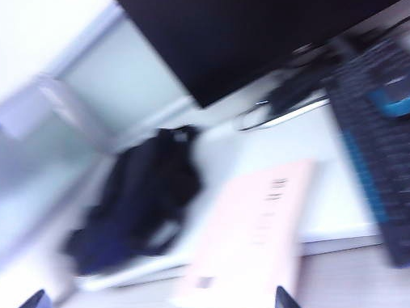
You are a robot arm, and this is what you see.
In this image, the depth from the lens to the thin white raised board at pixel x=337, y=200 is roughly 42.3 centimeters.
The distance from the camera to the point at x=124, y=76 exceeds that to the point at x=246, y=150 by 29.5 centimeters.
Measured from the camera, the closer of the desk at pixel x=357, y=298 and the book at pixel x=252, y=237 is the desk.
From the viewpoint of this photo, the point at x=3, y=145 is 93.5 centimeters away.
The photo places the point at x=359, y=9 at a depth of 56.8 centimeters.
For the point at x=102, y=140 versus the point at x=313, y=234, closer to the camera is the point at x=313, y=234.
